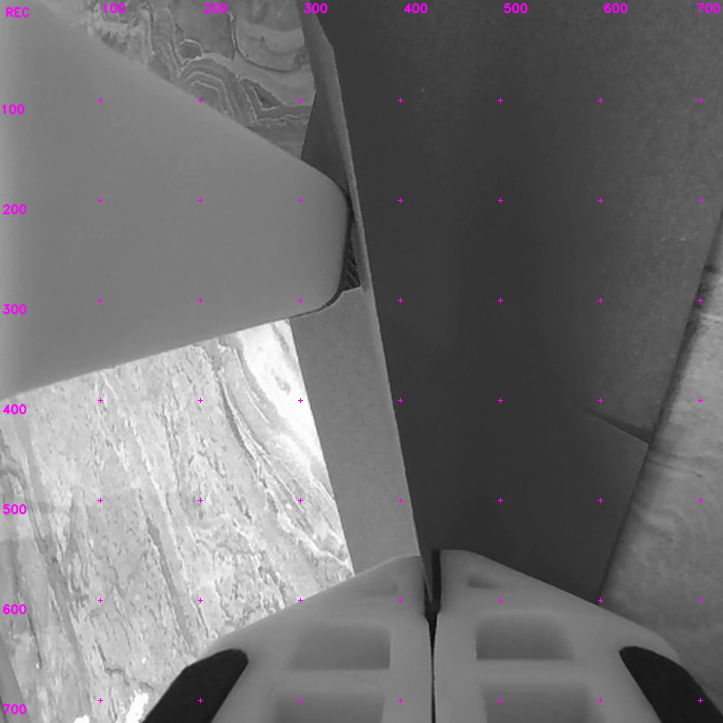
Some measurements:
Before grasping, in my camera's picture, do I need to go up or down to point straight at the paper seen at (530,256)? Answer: Up
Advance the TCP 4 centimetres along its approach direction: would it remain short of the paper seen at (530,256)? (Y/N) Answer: N
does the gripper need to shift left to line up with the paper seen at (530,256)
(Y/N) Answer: N
